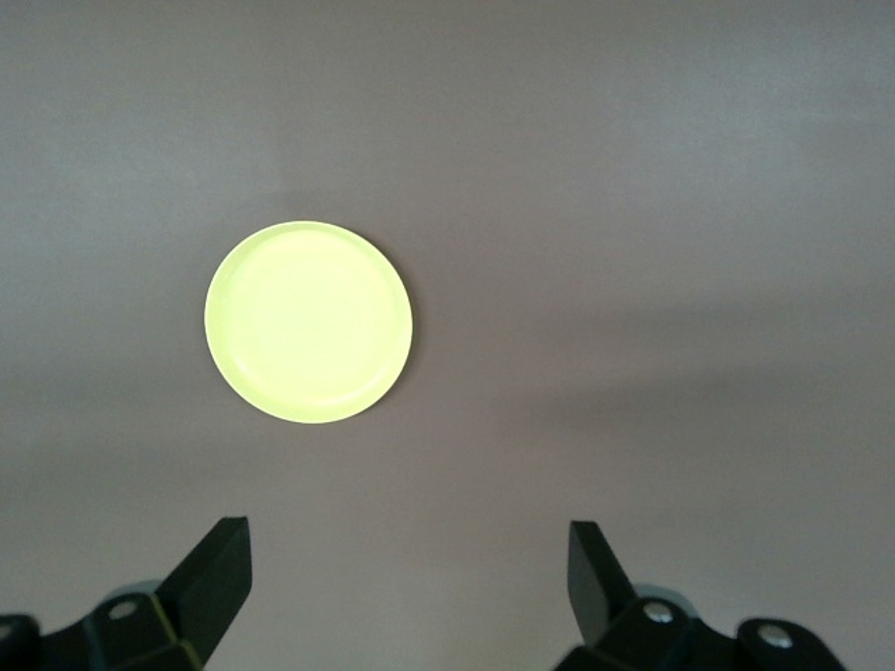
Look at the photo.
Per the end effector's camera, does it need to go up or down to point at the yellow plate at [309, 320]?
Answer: up
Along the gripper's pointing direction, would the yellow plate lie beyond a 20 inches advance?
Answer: No.
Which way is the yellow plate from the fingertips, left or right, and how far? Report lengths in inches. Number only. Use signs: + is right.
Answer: -4.6
